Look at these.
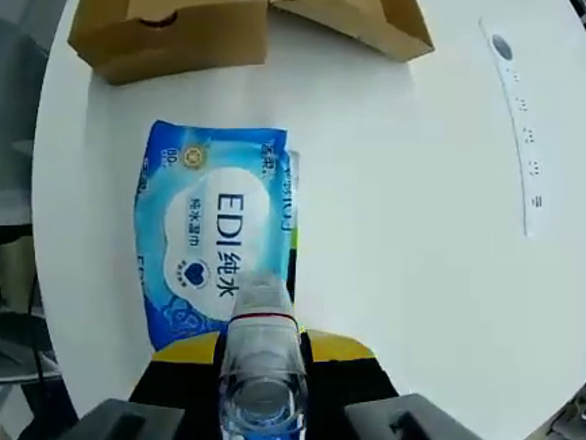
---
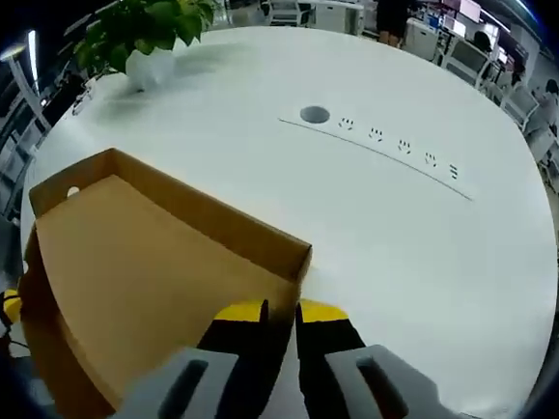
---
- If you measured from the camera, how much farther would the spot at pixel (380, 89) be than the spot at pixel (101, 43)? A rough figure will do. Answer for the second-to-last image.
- That's about 0.10 metres.
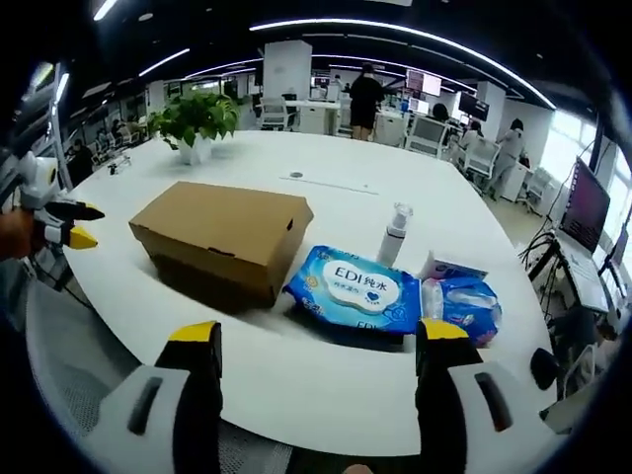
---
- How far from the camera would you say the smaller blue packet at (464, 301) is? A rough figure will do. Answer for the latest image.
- Roughly 0.22 metres.
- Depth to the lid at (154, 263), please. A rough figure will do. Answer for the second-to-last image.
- That's 0.15 metres.
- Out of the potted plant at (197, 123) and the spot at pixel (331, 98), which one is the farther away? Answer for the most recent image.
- The spot at pixel (331, 98) is the more distant one.
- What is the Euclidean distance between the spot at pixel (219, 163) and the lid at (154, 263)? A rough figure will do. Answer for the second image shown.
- I get 0.13 metres.
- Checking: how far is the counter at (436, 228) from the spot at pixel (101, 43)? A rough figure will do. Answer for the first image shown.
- They're about 0.33 metres apart.
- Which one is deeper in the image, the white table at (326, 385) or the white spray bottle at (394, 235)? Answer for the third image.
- The white spray bottle lies farther out.
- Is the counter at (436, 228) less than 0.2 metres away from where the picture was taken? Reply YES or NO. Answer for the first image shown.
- NO
